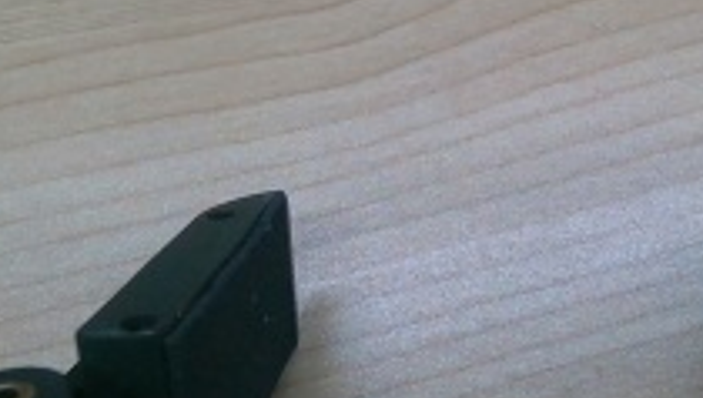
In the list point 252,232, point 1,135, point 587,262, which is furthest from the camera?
point 1,135

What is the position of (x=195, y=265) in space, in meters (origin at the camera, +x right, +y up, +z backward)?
(-0.015, -0.007, -0.076)

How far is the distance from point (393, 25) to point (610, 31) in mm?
40

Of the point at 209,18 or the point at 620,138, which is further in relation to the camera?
the point at 209,18

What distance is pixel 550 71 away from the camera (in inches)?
4.91

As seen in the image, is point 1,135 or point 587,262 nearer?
point 587,262

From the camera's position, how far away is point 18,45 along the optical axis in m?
0.142

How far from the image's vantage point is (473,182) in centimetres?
11.6

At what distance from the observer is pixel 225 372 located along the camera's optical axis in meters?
0.074

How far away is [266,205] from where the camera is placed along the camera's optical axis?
0.089m

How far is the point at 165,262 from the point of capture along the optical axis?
0.077 meters

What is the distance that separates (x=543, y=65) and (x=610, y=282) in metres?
0.042

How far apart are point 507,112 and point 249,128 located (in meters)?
0.044

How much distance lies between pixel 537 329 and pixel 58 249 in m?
0.074

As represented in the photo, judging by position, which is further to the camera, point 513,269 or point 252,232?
point 513,269

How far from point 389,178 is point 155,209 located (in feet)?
0.122

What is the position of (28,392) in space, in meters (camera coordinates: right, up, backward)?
(-0.027, -0.017, -0.067)

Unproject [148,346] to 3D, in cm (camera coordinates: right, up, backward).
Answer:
(-1.7, -1.2, -6.5)

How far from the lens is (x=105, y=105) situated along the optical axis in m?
0.133

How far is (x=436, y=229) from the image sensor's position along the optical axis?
0.372 feet

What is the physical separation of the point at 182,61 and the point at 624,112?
0.257 feet

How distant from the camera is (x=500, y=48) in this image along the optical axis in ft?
0.422

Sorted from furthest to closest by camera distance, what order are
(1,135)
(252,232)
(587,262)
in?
(1,135) → (587,262) → (252,232)
